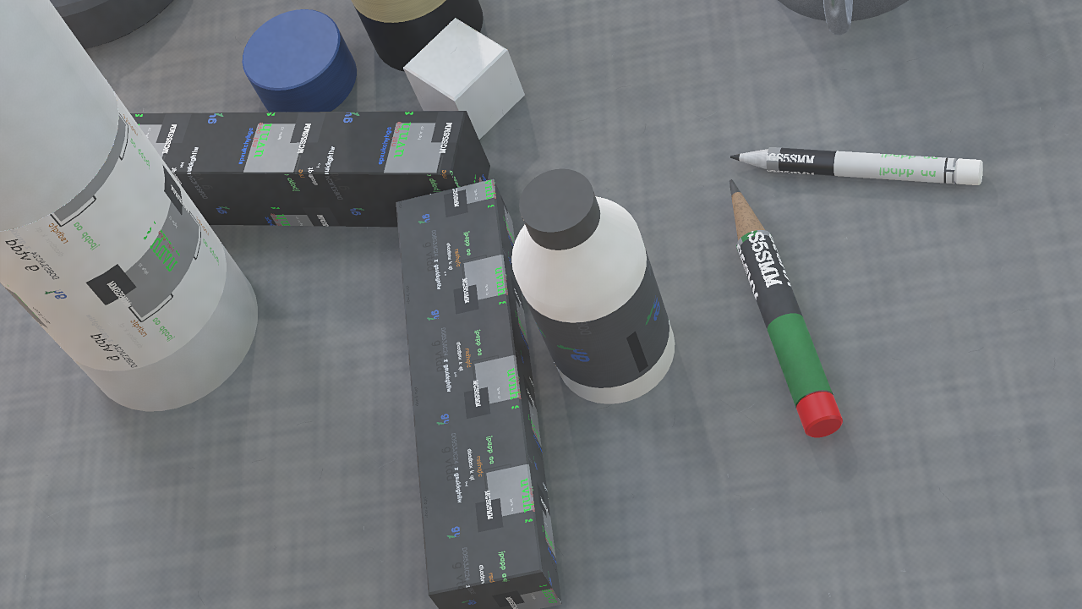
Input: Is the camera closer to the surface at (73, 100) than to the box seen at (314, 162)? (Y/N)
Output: Y
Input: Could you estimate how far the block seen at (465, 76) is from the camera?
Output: around 82 centimeters
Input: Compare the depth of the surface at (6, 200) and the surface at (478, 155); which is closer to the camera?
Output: the surface at (6, 200)
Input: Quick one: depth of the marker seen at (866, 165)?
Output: around 77 centimeters
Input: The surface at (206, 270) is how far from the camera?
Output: around 76 centimeters
